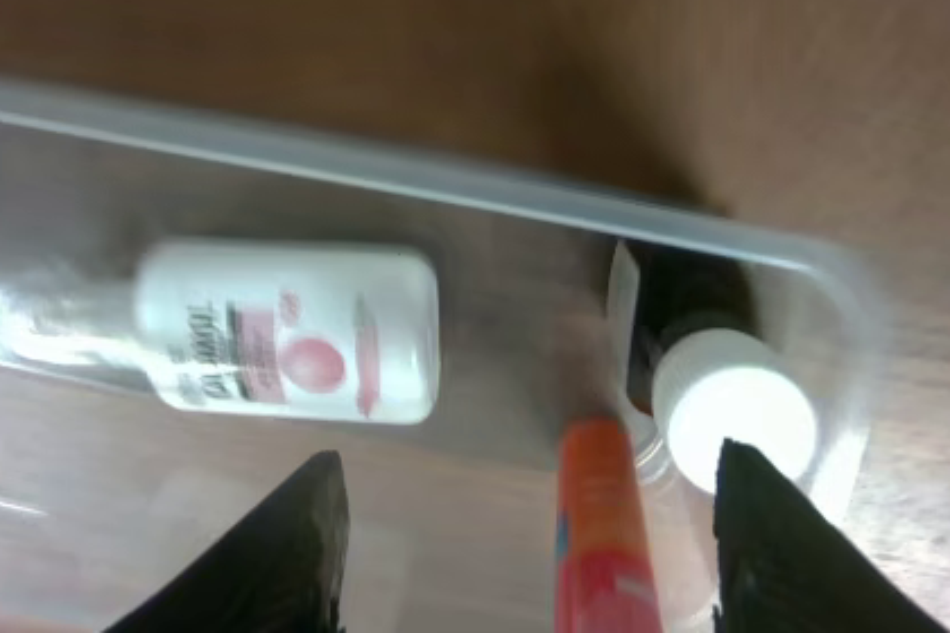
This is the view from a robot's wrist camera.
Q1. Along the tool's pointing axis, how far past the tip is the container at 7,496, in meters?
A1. 0.155

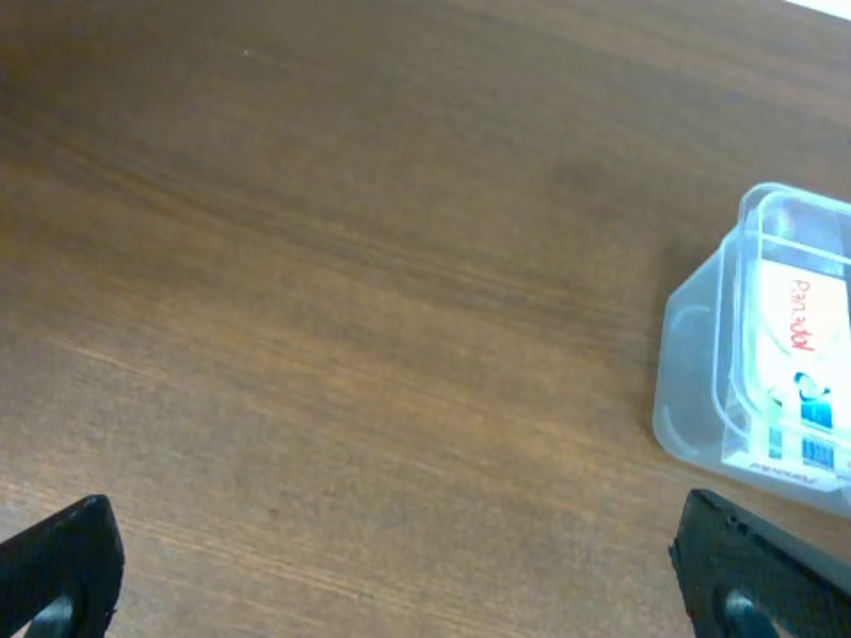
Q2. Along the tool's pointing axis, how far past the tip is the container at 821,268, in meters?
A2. 0.240

